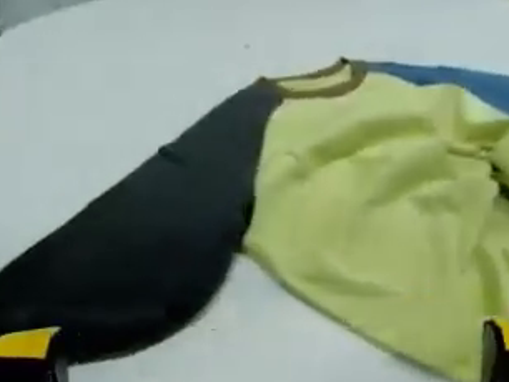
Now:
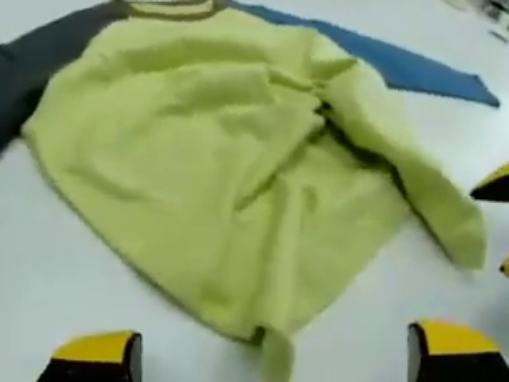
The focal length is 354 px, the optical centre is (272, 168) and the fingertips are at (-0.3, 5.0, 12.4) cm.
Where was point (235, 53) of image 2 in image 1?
[402, 128]
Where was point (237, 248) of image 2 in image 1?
[467, 317]
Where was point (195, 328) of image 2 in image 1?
out of view
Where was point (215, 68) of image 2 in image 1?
[397, 150]
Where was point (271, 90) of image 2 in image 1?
[452, 164]
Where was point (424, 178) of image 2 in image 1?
out of view
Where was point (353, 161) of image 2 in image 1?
out of view
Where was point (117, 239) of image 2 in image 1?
[374, 333]
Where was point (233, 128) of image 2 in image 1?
[434, 208]
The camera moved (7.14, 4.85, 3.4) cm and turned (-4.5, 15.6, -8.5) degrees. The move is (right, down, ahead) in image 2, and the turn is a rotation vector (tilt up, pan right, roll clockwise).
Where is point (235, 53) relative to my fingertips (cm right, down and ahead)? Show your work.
Same point in image 1: (402, 128)
Lens distortion: too large to triangulate
Depth ≈ 29.1 cm
Right of the camera ≈ -3.1 cm
Down from the camera ≈ -9.8 cm
From the fingertips = (right, down, depth) - fingertips = (-3.1, -9.8, 29.1) - (-0.3, 5.0, 12.4) = (-2.8, -14.8, 16.7) cm
Between the fingers? no
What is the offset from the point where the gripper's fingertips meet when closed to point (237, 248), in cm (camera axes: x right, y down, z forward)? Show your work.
Same point in image 1: (467, 317)
Lens distortion: too large to triangulate
Depth ≈ 17.9 cm
Right of the camera = (x - centre x) × depth / focal length = (237 - 272) × 17.9 / 354 = -1.8 cm
Down from the camera = (y - centre y) × depth / focal length = (248 - 168) × 17.9 / 354 = 4.0 cm
From the fingertips = (right, down, depth) - fingertips = (-1.8, 4.0, 17.9) - (-0.3, 5.0, 12.4) = (-1.5, -1.0, 5.5) cm
Between the fingers? no
